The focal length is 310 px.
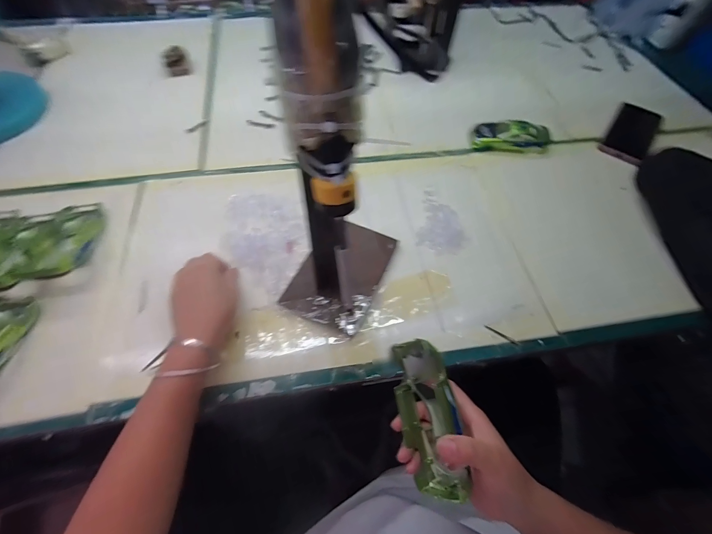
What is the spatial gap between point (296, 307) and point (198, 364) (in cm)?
11.8

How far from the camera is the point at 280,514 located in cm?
60.3

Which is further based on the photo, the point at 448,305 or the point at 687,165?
the point at 687,165

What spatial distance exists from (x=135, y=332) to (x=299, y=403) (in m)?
0.45

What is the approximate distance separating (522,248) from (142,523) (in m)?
0.49

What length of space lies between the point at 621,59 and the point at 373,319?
837mm

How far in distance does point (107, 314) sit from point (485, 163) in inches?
22.69

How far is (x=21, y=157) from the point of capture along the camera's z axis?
46.5 cm

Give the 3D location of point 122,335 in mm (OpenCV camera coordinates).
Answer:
(-267, 78, 359)

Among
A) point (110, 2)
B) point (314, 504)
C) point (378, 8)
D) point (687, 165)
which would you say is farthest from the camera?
point (110, 2)

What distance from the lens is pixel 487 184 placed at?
49.9cm

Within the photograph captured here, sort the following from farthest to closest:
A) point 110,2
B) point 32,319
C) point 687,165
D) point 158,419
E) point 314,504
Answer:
point 110,2
point 314,504
point 687,165
point 32,319
point 158,419

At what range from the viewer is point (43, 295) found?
0.37 m

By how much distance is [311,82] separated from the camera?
0.514 feet

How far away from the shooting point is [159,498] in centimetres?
25.1

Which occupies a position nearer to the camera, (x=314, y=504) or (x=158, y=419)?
(x=158, y=419)

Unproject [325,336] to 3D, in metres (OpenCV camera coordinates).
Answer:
(-0.035, 0.080, 0.362)

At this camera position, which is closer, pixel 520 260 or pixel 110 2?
pixel 520 260

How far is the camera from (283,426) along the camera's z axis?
685 millimetres

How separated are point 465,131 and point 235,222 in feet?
1.35

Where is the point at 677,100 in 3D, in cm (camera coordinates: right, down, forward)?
(65.2, -33.9, 63.6)

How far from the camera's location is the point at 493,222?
18.38 inches

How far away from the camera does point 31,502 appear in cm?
49.9
